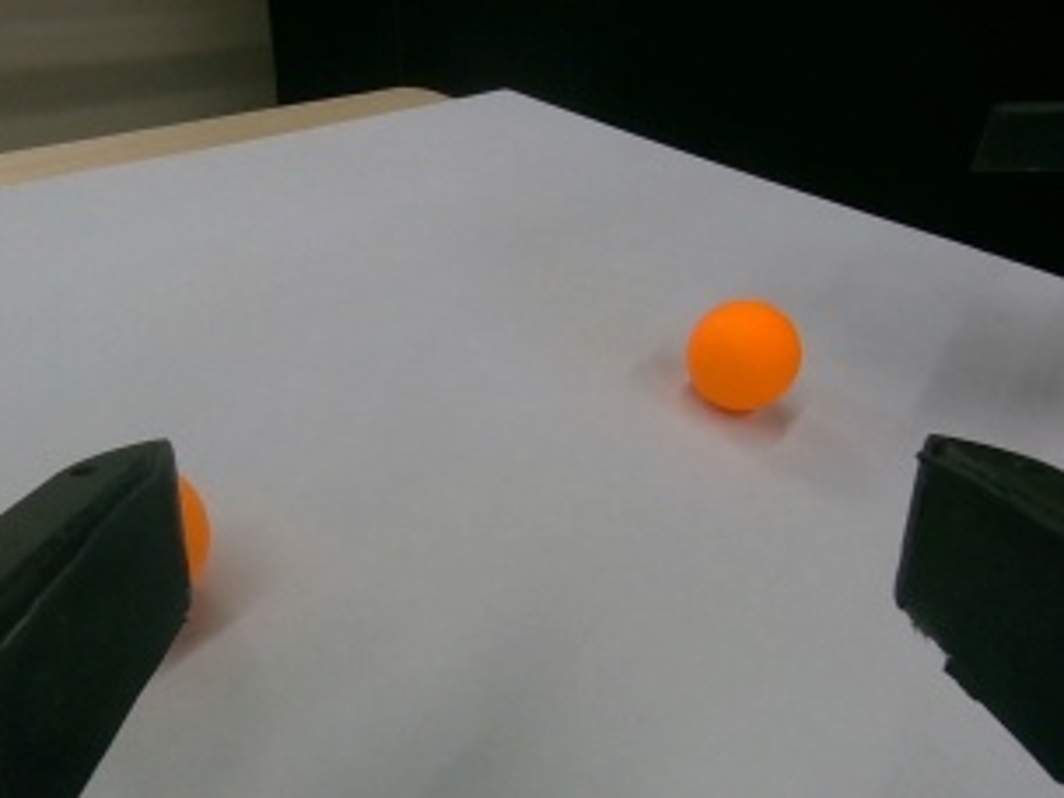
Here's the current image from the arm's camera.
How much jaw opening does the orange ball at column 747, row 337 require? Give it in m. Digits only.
0.04
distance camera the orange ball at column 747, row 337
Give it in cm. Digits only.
26
